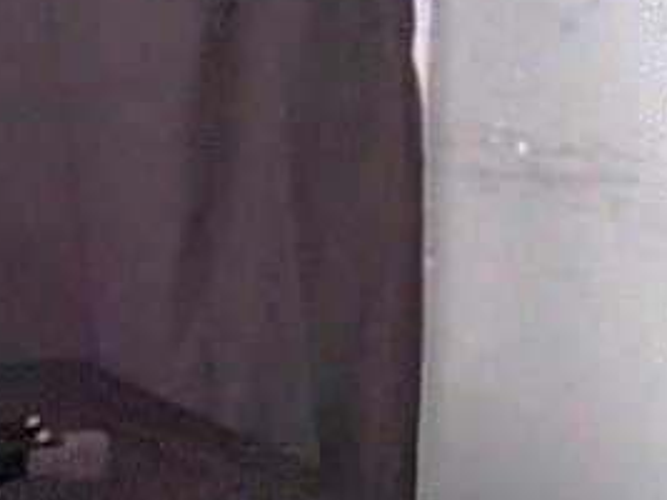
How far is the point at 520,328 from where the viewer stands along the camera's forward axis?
89.9 centimetres

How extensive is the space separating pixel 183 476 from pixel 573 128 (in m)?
0.424

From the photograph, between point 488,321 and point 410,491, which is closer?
point 488,321

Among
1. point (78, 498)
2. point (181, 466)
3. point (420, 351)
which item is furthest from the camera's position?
point (420, 351)

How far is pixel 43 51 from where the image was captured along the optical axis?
79.2 centimetres

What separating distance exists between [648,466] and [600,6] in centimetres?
36.5

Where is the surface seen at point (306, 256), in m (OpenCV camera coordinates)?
(-0.027, 0.006, 0.927)

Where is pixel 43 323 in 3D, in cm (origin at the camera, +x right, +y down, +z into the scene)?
(-26.1, 6.6, 86.2)

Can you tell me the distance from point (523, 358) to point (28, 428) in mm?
583

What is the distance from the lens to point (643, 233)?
81.2 centimetres

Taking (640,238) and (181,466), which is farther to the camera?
(640,238)

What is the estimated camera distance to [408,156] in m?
0.903

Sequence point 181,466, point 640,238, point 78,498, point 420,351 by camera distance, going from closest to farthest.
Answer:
point 78,498, point 181,466, point 640,238, point 420,351

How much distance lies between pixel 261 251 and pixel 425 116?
19.2cm

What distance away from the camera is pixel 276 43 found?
873 millimetres

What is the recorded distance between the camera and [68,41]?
0.802 metres

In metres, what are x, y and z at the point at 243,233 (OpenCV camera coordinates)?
(-0.083, -0.015, 0.906)

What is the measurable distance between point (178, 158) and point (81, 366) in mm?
207

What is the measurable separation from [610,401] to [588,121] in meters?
0.228

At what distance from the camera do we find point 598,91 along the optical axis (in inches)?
32.29

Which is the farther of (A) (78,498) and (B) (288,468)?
(B) (288,468)

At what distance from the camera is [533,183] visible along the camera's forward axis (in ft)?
2.859

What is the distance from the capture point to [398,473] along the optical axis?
0.966 metres
